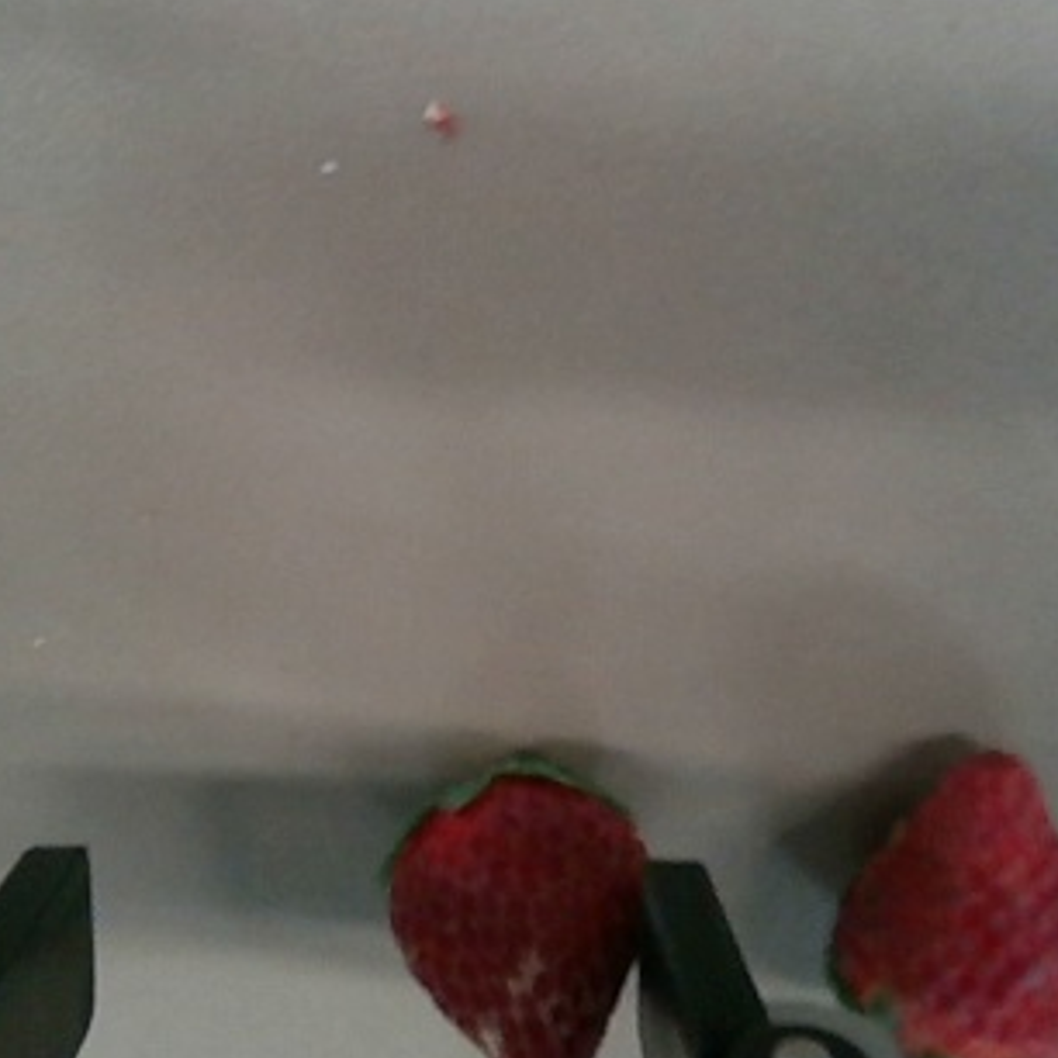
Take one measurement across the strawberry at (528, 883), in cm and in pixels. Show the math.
True span ~ 3.1 cm
Opposite edges: (457, 1028), (577, 787)
Apparent span = sqrt((577 - 457)**2 + (1028 - 787)**2) = 269 px
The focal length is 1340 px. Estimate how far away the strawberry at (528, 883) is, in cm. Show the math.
Distance = focal length * true span / apparent span = 1340 * 3.1 / 269 = 15.4 cm
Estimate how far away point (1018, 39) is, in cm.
13.4
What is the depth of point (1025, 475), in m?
0.15
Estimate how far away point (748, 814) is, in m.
0.17
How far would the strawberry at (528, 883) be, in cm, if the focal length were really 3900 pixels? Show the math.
Distance = focal length * true span / apparent span = 3900 * 3.1 / 269 = 44.9 cm
